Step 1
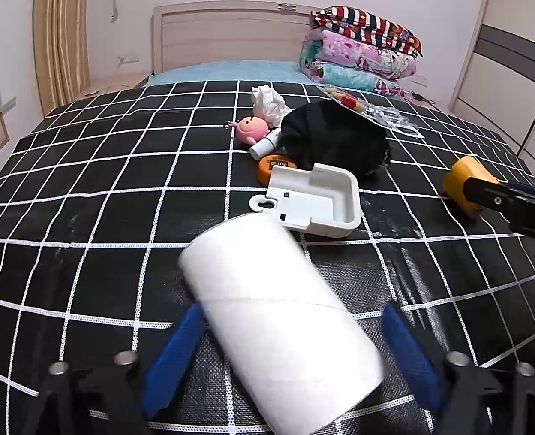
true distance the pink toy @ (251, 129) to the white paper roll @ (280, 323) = 6.9 inches.
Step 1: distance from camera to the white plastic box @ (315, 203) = 7.1 inches.
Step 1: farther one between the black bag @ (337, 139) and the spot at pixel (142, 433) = The black bag @ (337, 139).
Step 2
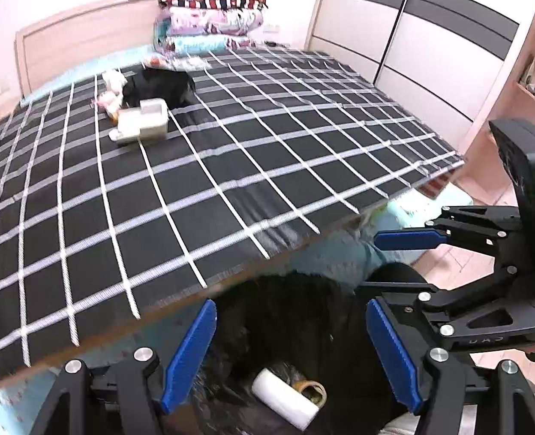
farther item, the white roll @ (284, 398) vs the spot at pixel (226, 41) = The spot at pixel (226, 41).
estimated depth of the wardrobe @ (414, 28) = 49.8 inches.
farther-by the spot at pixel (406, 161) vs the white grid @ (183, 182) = 3.3 inches.
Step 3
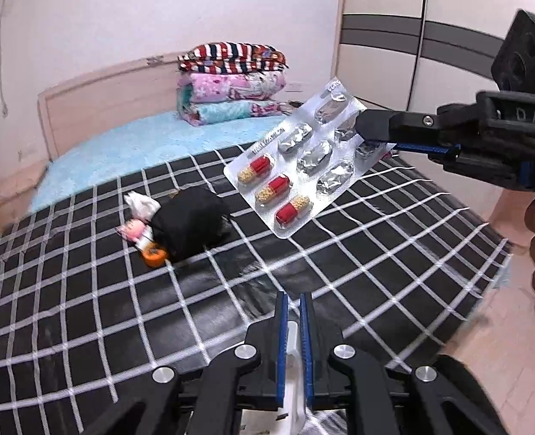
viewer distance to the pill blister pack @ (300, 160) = 5.7 inches.
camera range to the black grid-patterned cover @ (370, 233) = 13.0 inches.
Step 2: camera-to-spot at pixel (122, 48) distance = 54.9 inches.
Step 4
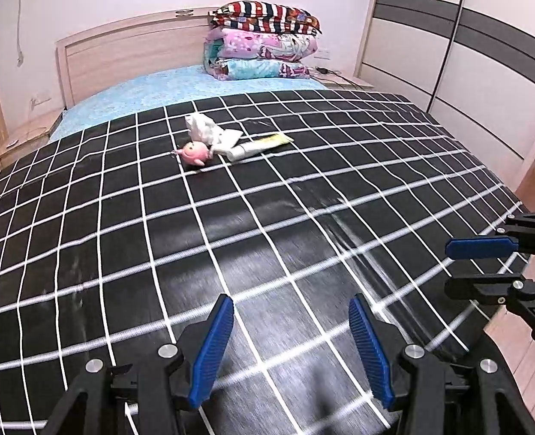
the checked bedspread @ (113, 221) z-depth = 8.7 inches.
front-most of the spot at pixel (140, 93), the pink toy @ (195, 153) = The pink toy @ (195, 153).
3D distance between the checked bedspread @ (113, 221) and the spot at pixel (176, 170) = 3.6 inches.
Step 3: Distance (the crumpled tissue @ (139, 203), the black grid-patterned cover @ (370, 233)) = 12.0 inches.
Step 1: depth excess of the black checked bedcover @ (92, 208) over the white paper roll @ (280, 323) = 3.0 inches.
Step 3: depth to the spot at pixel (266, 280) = 10.6 inches.
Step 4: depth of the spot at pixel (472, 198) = 11.8 inches.
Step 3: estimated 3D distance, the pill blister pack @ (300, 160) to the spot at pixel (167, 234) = 7.3 inches.
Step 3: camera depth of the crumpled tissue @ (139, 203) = 12.3 inches.
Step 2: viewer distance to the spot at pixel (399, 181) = 10.8 inches.
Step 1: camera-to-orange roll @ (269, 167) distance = 7.7 inches.
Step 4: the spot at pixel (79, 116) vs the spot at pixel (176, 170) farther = The spot at pixel (79, 116).
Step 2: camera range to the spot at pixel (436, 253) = 47.3 inches.
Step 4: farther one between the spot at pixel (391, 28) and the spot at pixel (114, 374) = The spot at pixel (391, 28).
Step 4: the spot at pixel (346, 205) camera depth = 10.2 inches.
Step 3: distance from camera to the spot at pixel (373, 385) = 2.3 inches.
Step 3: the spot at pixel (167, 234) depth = 10.7 inches.
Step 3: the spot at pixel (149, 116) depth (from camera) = 67.4 inches.
